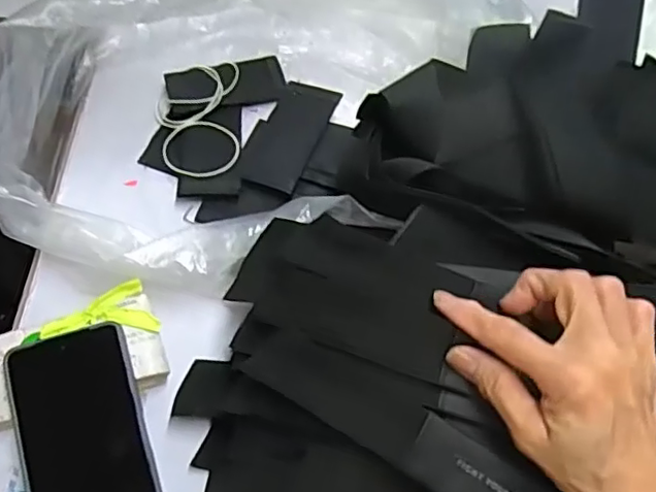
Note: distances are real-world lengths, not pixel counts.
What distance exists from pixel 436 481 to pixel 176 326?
0.197 metres

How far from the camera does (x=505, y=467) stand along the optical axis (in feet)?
1.165

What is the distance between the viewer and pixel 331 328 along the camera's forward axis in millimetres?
369

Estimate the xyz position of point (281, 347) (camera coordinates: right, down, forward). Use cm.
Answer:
(-2.8, 6.0, 36.4)

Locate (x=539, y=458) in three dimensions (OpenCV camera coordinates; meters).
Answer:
(0.105, 0.107, 0.322)

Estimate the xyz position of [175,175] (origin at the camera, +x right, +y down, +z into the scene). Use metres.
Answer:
(-0.125, -0.057, 0.501)

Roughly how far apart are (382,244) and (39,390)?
24.0cm

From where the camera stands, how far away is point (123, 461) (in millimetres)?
380

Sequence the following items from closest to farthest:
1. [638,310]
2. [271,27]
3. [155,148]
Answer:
[638,310]
[155,148]
[271,27]

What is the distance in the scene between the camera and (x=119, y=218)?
472mm

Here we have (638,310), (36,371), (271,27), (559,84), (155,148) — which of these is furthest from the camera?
(271,27)

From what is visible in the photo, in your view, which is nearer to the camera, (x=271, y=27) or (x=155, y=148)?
(x=155, y=148)

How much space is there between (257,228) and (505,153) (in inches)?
7.37

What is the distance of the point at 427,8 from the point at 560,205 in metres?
0.191

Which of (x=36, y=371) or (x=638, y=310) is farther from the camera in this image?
(x=36, y=371)

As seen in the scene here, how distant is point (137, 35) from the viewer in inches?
21.51

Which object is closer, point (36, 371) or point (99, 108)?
point (36, 371)

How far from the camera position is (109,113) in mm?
524

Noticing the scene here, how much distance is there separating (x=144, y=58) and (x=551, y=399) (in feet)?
1.433

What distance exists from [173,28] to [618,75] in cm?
36.3

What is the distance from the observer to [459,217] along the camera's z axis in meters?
0.411

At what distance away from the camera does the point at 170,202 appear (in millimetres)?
492

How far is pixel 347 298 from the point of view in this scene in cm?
37.4
